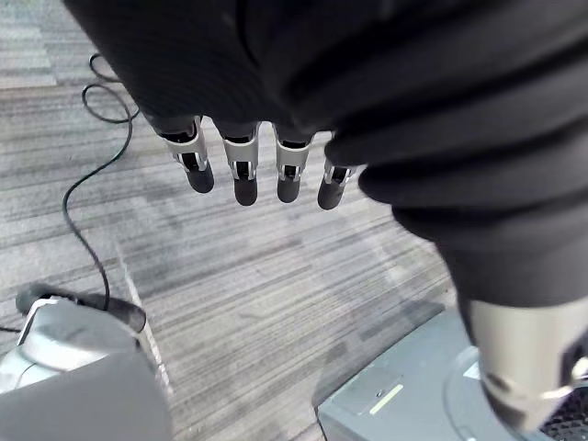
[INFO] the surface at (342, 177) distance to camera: 152 millimetres.
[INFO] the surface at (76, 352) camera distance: 242 millimetres.
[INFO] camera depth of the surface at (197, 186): 175 millimetres.
